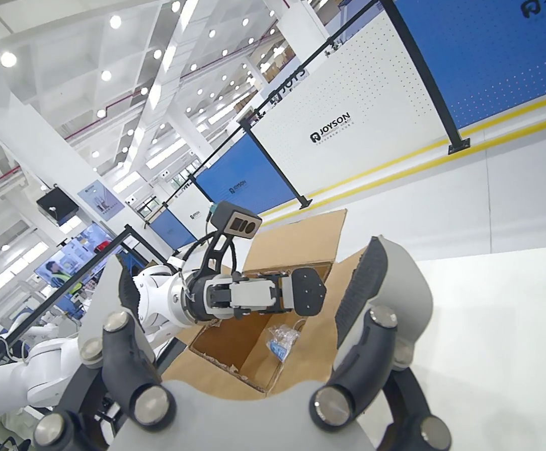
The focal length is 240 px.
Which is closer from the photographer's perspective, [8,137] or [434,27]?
[434,27]

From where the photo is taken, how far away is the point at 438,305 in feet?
1.405

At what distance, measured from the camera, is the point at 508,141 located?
59.07 inches

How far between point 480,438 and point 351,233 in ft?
5.442

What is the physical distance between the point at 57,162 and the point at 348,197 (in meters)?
4.196

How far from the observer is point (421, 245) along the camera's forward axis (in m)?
1.358

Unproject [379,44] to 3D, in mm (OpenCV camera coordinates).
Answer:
(727, -1220, 1671)

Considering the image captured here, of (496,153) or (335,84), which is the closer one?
(496,153)

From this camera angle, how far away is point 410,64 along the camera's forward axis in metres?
1.670

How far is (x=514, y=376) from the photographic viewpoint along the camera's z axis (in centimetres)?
29.2

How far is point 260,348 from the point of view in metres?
0.622

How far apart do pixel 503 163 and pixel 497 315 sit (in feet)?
4.964

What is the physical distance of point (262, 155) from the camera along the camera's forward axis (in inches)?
107.94

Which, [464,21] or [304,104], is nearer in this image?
[464,21]

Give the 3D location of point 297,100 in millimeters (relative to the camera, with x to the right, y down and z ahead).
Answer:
(220, -1085, 2186)

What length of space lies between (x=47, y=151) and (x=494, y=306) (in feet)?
16.274

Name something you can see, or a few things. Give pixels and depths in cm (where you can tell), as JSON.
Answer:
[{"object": "box", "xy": [220, 371], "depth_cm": 38.9}, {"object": "clear packet", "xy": [281, 340]}]

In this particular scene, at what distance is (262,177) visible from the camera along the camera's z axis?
296.0cm
